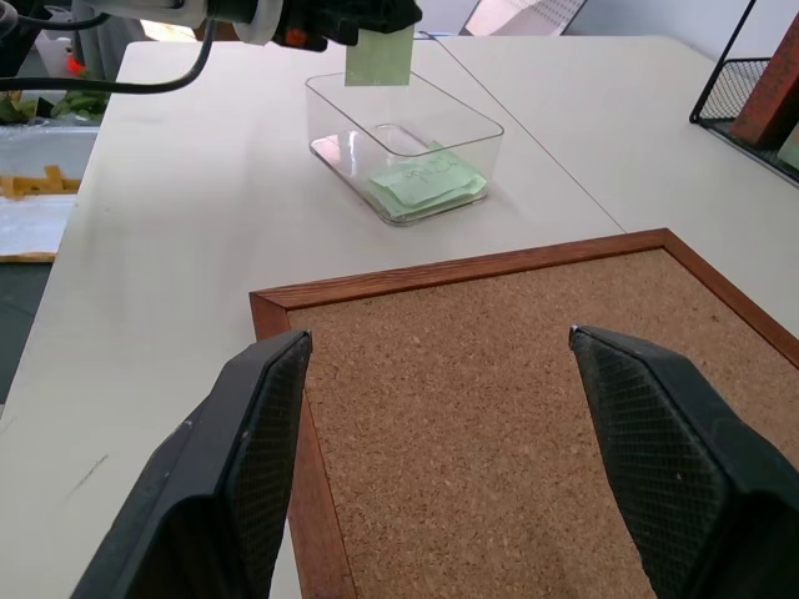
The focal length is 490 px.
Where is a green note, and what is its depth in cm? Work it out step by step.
Pixel: (378, 61)
Edge pixels: (346, 56), (411, 56)
Apparent size = 411 - 346 = 65 px
True size ≈ 4.7 cm
Distance = focal length * true size / apparent size = 490 * 4.7 / 65 = 35.4 cm
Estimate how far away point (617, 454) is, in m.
0.08
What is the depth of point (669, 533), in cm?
6.8
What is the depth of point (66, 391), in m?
0.23
